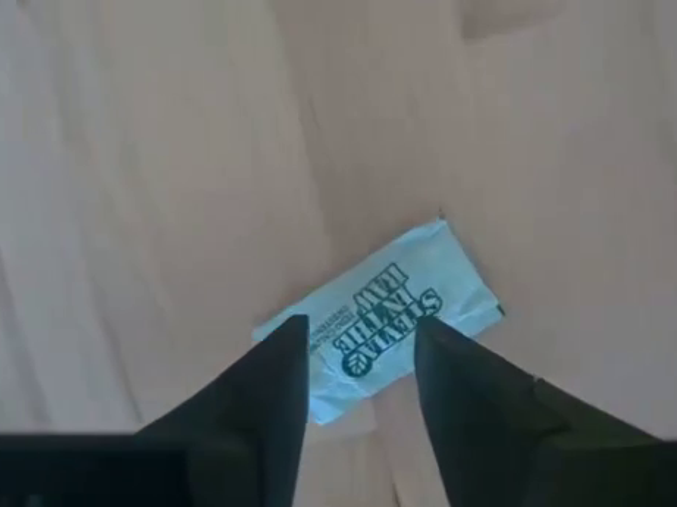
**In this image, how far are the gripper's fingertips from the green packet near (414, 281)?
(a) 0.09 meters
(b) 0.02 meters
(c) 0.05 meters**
(b) 0.02 meters

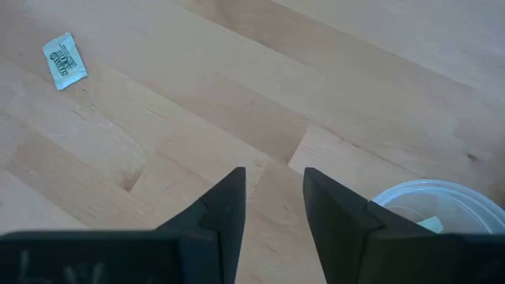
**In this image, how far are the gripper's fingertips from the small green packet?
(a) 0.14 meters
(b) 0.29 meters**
(b) 0.29 meters

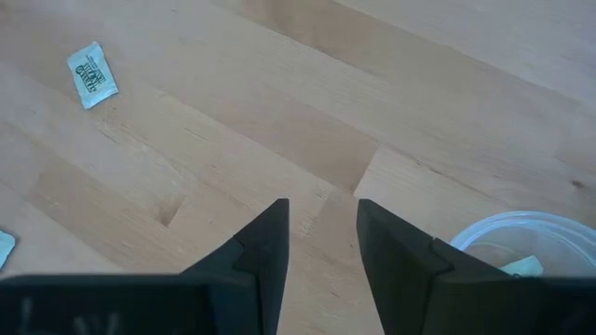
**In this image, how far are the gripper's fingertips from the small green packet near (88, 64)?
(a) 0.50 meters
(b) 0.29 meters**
(b) 0.29 meters

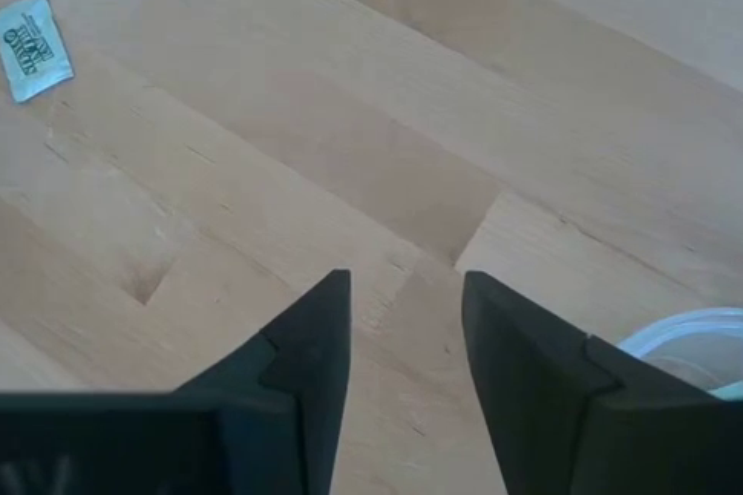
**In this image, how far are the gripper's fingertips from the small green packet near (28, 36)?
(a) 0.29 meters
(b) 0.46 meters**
(a) 0.29 meters

